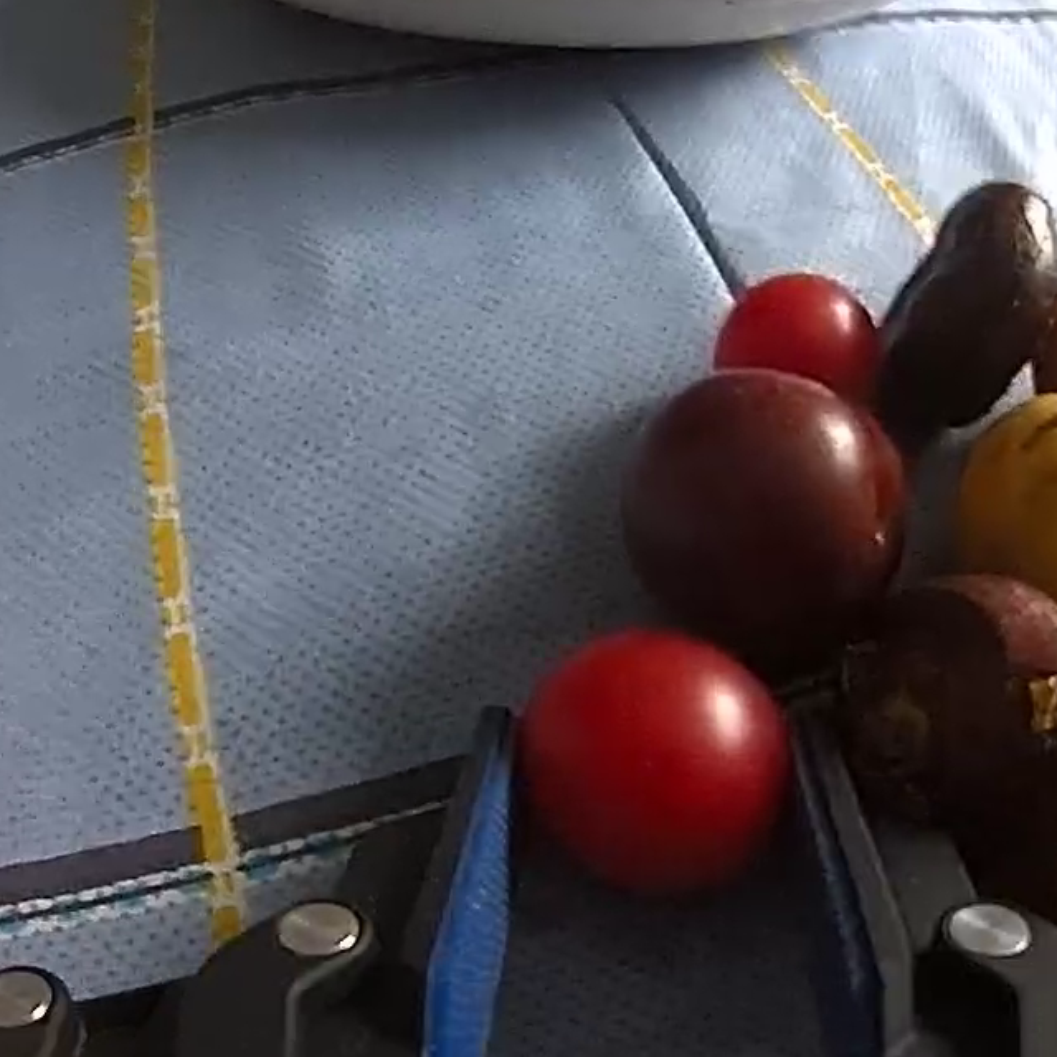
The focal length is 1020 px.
Find the depth of the red tomato @ (649, 747). Give it in mm. Roughly is fine. 106 millimeters
20 millimeters wide hole, the red tomato @ (649, 747) pass or not no
